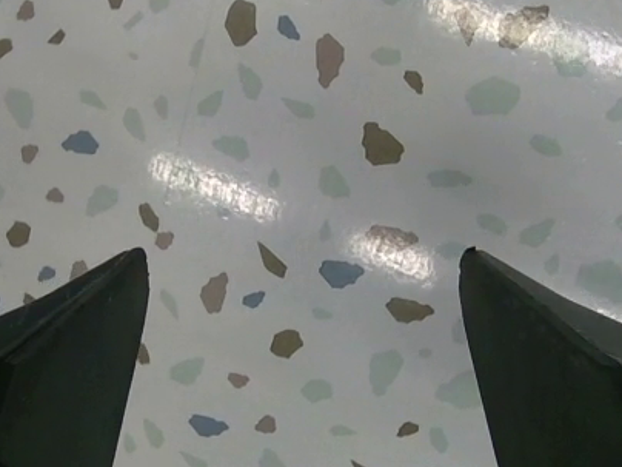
I'd like the distance from the camera to pixel (x=62, y=463).
Roughly 9.9 centimeters.

How far back from the lens is pixel (x=5, y=94)?
Roughly 28.5 centimeters.

what depth is pixel (x=397, y=63) at
Roughly 23.4 centimeters.

What is the distance between the camera and pixel (x=280, y=90)?
Roughly 24.9 centimeters.

Could you tell me how far apart pixel (x=280, y=90) and pixel (x=254, y=265) really are?
Roughly 7.7 centimeters.

What's the camera depth reading for pixel (x=213, y=273)?
Roughly 27.6 centimeters.

how far between pixel (x=397, y=63) and pixel (x=213, y=273)
Roughly 12.2 centimeters.

Kindly provide the distance between pixel (x=62, y=463) and pixel (x=5, y=94).
Roughly 23.8 centimeters.

